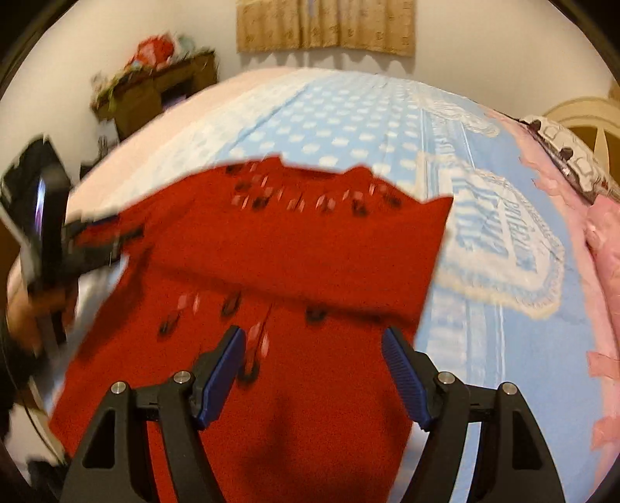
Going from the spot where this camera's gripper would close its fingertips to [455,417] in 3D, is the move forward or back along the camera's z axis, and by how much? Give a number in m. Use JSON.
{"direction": "back", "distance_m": 0.078}

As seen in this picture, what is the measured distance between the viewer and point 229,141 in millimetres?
442

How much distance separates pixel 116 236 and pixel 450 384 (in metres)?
0.320

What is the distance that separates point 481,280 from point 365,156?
27.8 centimetres

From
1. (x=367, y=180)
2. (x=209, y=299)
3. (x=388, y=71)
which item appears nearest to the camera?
(x=209, y=299)

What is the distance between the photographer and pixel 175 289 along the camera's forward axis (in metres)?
0.235

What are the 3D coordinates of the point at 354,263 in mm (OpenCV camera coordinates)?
(42, -3, 237)

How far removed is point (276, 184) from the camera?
13.19 inches

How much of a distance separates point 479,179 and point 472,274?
0.240 meters

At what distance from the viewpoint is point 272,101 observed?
1.891 ft

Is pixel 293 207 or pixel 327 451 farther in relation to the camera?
pixel 293 207

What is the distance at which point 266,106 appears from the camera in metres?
0.553

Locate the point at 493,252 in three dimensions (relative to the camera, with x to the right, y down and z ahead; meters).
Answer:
(0.250, -0.020, 0.260)

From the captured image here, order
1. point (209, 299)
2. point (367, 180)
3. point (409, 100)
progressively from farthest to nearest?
point (409, 100) → point (367, 180) → point (209, 299)

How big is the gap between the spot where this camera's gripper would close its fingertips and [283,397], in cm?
8.4

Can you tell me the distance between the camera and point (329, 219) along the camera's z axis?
0.288m

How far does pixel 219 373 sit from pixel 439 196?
1.137 feet

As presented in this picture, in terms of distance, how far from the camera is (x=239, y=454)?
0.137 metres

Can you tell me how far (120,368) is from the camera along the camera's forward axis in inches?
6.77

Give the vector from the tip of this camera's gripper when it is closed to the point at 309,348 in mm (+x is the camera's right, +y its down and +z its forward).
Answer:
(-4, 34, 67)

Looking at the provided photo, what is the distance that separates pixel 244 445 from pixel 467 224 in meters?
0.371

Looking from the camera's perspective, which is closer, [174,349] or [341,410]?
[341,410]

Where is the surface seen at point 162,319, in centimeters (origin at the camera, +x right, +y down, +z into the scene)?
(-16.0, 5.7, 21.2)

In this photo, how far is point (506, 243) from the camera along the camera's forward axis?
0.268 m

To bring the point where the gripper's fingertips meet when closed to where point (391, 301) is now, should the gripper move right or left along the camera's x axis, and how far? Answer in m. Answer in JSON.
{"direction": "right", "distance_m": 0.070}

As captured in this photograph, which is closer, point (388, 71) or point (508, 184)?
point (508, 184)

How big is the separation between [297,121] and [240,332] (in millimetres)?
524
